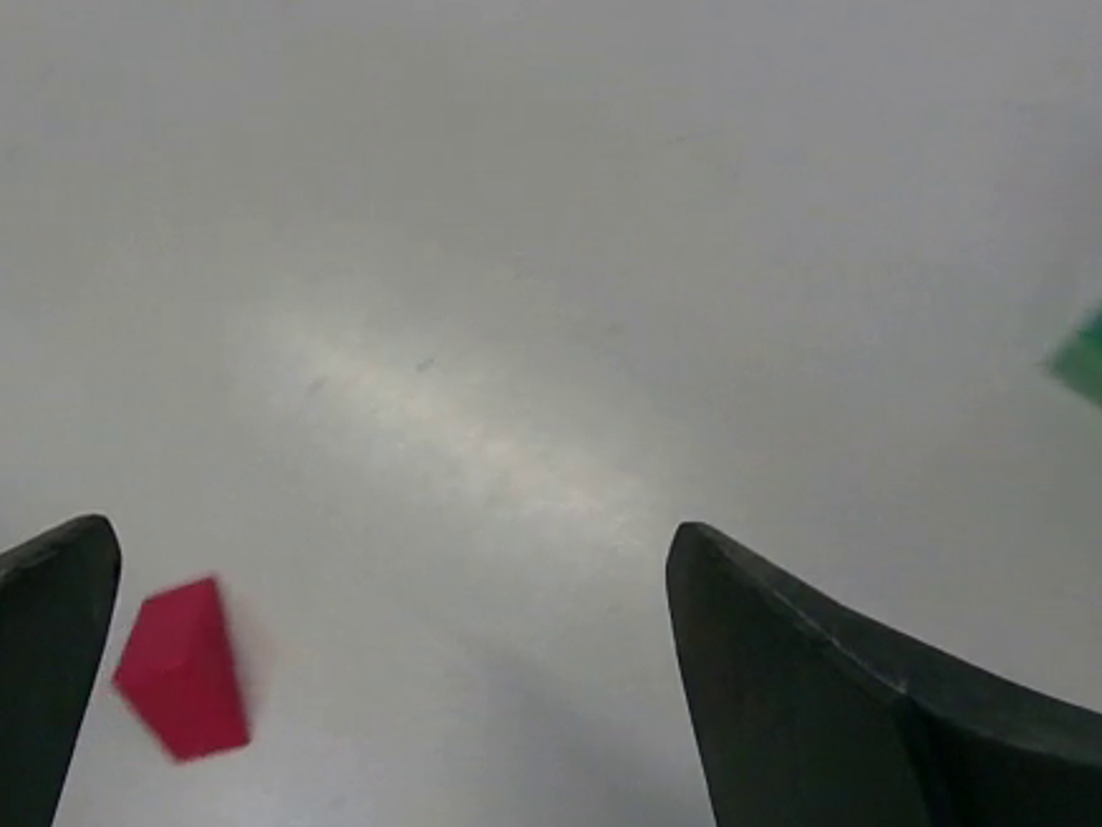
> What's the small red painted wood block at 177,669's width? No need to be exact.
about 4 centimetres
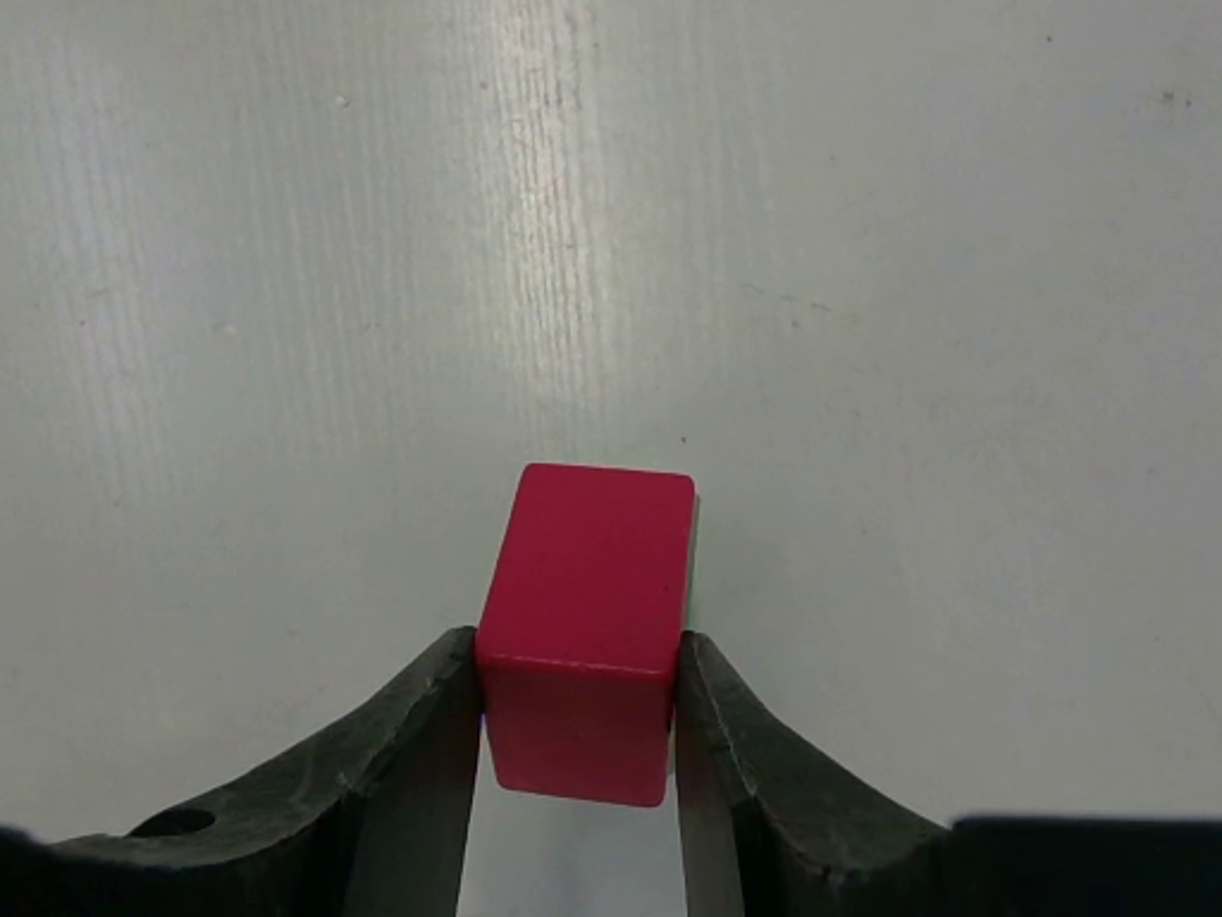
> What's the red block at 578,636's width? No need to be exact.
about 3 centimetres
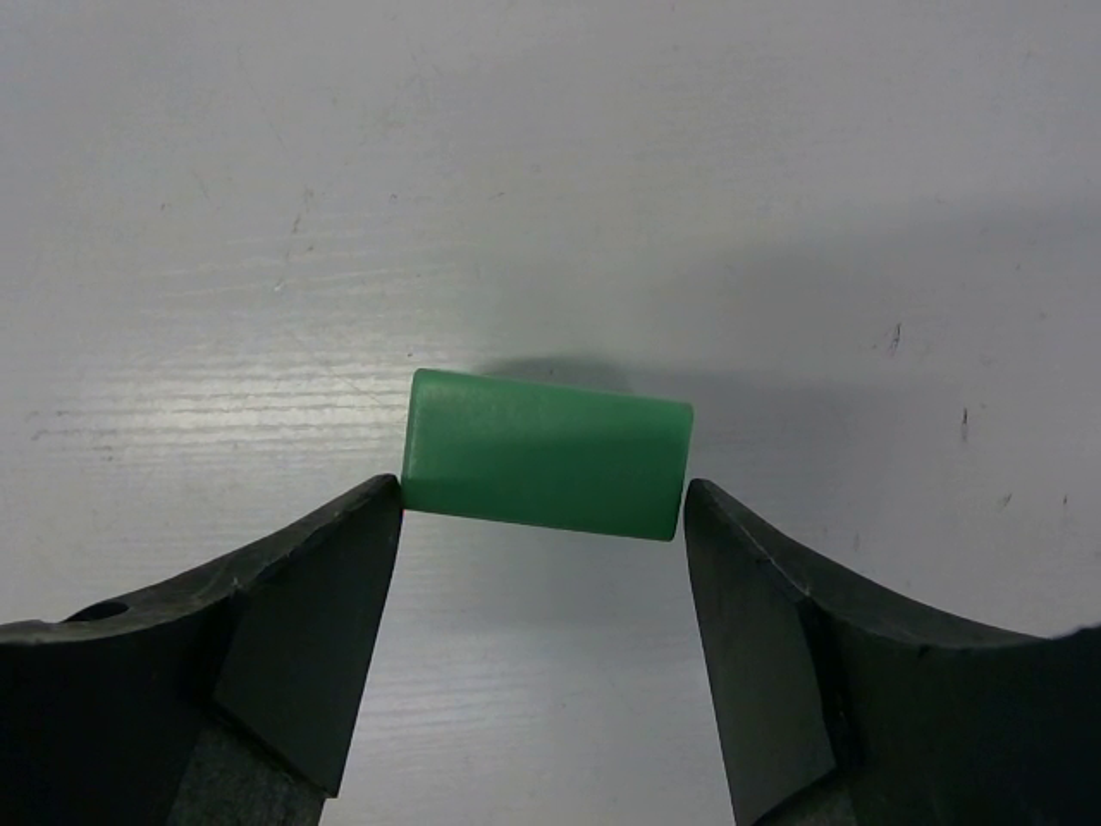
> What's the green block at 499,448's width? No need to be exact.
about 3 centimetres
